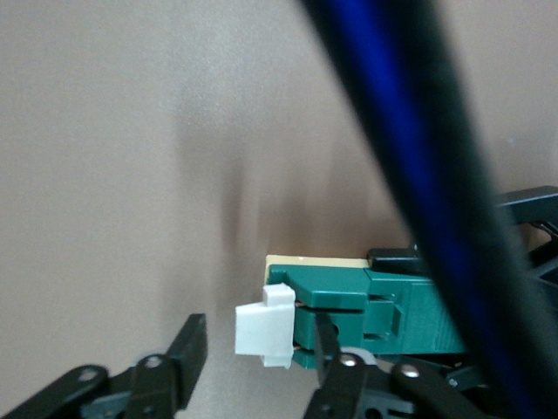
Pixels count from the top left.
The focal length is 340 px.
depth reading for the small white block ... 0.155 metres.
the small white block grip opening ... 0.027 metres.
